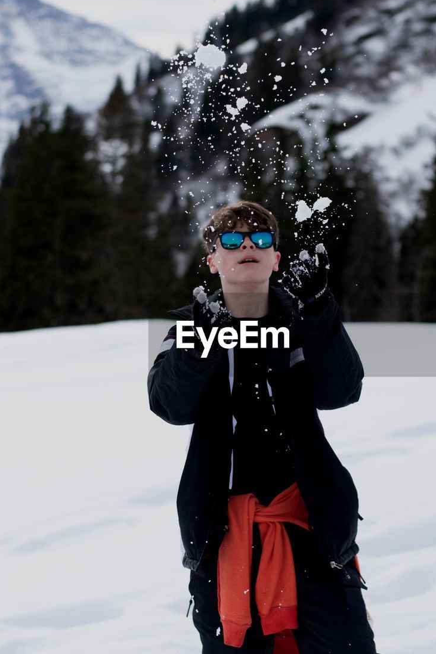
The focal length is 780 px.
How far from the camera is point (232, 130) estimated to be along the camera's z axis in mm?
2737

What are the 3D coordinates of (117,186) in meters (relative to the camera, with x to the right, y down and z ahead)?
(-5.26, -7.35, 40.99)

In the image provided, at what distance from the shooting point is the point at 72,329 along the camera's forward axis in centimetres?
1528

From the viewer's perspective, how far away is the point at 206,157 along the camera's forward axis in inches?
98.9

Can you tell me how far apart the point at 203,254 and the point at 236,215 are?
0.44 m

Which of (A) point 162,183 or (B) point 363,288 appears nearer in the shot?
(B) point 363,288

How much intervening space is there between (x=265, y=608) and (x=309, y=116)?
4.74ft

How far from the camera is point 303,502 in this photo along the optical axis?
6.75 feet

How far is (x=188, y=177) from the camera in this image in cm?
299

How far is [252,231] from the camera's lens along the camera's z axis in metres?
2.10

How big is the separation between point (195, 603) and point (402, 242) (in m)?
47.1

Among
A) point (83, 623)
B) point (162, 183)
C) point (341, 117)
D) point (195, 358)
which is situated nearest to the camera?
point (195, 358)

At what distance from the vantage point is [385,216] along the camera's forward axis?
43.0 meters

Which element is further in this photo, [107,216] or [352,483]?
[107,216]

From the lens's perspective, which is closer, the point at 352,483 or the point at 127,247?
the point at 352,483

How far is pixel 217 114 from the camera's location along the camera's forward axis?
2763mm

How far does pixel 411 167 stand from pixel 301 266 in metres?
73.8

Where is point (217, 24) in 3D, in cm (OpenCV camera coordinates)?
(0, -107, 278)

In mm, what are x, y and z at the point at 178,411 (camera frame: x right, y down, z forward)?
(-103, 222, 2048)

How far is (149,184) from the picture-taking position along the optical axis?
40603 mm

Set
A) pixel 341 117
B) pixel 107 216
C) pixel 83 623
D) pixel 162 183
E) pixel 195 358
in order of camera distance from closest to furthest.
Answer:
pixel 195 358 → pixel 83 623 → pixel 107 216 → pixel 162 183 → pixel 341 117

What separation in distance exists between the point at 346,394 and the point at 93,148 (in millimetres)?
38139

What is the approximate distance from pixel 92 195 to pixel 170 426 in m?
30.8
